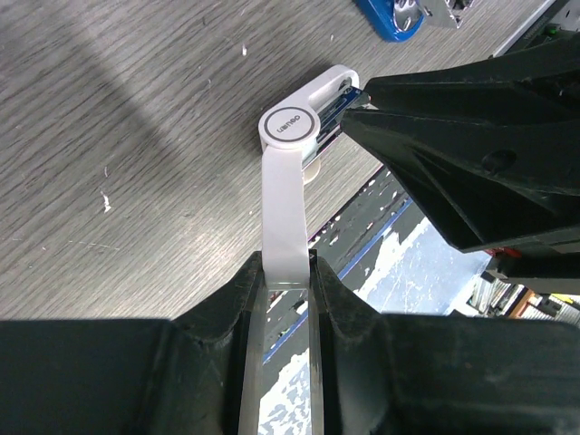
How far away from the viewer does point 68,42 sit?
0.101 m

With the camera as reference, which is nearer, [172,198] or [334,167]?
[172,198]

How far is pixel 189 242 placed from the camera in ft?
0.550

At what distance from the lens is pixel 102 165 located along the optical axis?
0.124 meters

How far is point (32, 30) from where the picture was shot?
0.095m

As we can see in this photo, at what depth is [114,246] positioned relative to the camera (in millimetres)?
142

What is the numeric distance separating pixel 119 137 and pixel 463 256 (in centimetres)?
51.8

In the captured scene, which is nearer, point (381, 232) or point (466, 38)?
point (466, 38)

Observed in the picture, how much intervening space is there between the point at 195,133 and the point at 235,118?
0.063ft

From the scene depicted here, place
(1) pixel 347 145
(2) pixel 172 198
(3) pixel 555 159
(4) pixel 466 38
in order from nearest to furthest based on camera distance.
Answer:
(3) pixel 555 159
(2) pixel 172 198
(1) pixel 347 145
(4) pixel 466 38

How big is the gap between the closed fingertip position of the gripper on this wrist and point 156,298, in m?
0.069

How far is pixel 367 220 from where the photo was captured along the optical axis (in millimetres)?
275

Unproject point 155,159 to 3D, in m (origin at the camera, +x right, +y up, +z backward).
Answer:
(-0.052, 0.023, -0.136)

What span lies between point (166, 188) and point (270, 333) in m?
0.152

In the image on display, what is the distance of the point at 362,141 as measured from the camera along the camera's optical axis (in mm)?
158

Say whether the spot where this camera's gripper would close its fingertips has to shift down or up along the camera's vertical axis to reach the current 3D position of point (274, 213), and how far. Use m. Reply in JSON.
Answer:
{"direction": "up", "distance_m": 0.019}

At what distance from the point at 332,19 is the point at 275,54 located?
3.5cm

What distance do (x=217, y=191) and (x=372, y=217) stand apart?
15.2 cm

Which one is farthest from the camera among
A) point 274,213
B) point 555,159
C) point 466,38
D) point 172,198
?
point 466,38

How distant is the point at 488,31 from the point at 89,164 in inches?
11.29

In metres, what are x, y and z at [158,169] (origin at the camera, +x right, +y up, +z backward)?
(-0.052, 0.019, -0.139)

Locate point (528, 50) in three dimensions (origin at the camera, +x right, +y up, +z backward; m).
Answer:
(0.079, 0.056, -0.116)

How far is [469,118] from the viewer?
0.137 m

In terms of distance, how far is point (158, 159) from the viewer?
0.450ft

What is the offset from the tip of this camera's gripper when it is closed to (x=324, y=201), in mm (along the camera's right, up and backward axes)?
(24, 28, -76)

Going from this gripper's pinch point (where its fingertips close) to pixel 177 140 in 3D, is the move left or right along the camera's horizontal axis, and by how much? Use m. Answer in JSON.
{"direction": "left", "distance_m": 0.042}

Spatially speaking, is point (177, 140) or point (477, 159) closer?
point (477, 159)
